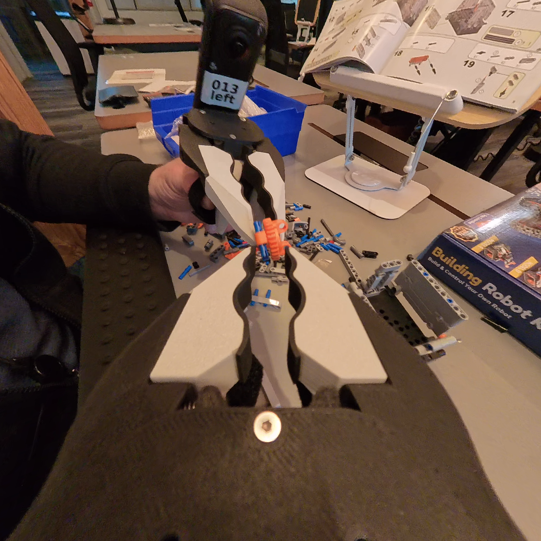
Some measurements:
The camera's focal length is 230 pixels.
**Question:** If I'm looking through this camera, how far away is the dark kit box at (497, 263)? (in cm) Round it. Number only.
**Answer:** 26

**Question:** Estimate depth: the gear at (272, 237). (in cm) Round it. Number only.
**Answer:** 15

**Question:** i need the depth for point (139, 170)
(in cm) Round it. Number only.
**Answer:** 29

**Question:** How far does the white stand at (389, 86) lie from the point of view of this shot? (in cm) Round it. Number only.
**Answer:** 33

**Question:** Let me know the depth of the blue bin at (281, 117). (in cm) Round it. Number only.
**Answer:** 48

